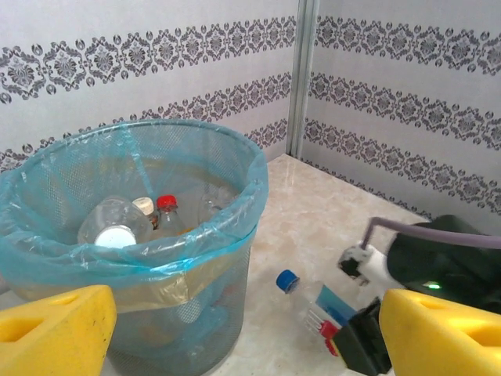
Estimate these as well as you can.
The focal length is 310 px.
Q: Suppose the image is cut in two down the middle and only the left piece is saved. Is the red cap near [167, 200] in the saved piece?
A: Yes.
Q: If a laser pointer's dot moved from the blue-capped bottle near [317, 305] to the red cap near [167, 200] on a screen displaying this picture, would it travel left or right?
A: Left.
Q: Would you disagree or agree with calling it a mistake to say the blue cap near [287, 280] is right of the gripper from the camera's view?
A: Disagree.
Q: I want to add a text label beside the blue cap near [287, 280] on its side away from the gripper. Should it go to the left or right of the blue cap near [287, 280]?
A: Right.
